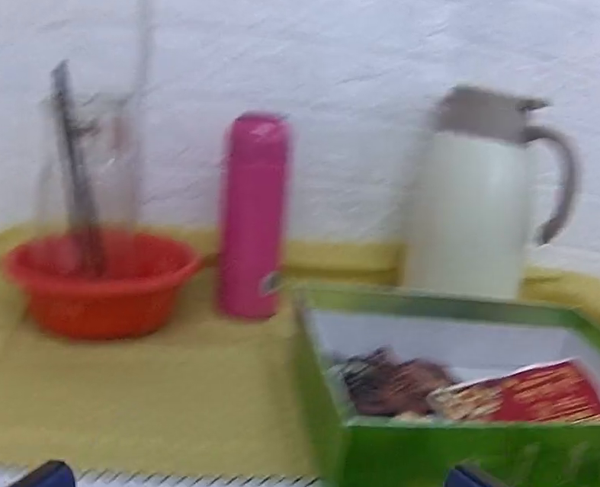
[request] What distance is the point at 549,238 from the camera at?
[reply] 52.9 cm.
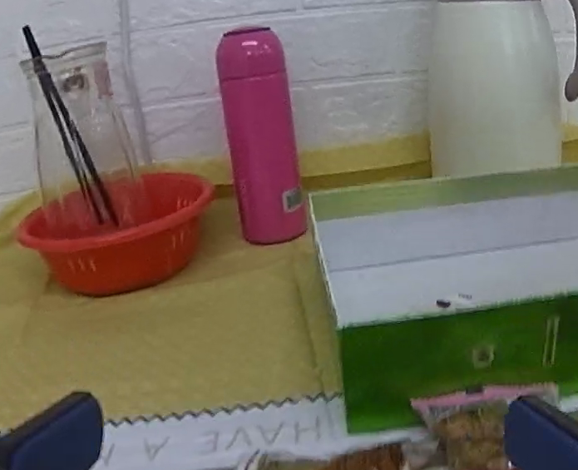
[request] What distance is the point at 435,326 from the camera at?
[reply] 29.4 cm.
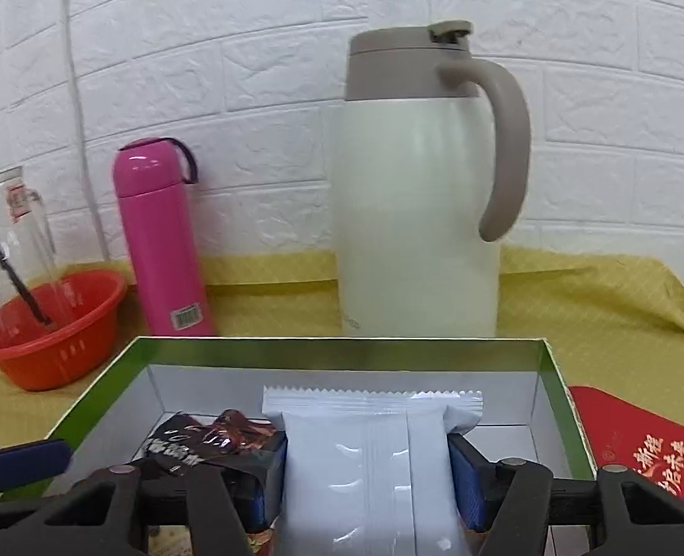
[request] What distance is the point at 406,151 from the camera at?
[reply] 29.3 cm.
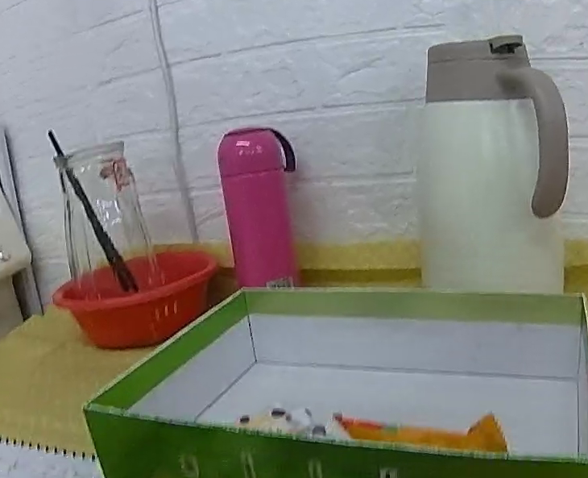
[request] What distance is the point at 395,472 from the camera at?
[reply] 25.0 cm.
